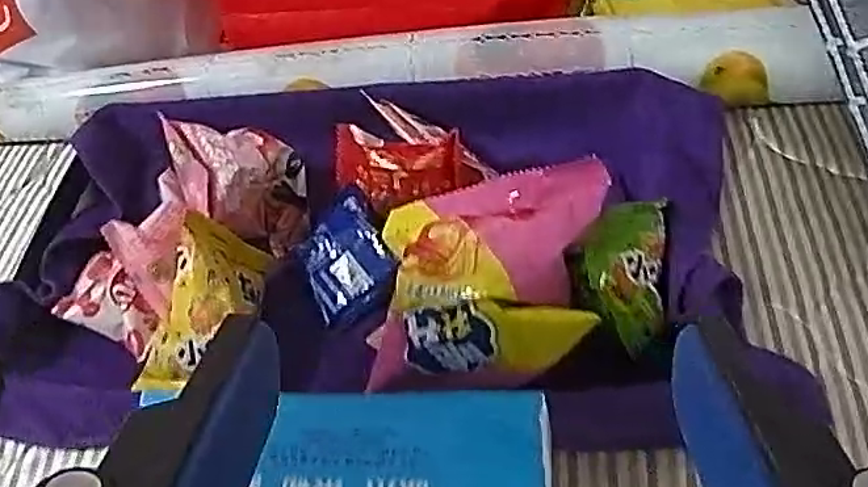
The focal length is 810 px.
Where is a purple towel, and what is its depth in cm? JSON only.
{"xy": [674, 134], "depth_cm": 41.5}
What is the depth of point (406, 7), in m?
0.490
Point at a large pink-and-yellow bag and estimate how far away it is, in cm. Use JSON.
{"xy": [490, 252], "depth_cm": 29.0}
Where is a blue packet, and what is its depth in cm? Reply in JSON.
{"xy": [346, 259], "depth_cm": 37.4}
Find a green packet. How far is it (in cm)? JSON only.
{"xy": [628, 278], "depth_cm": 31.0}
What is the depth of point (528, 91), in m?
0.448
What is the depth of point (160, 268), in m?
0.353
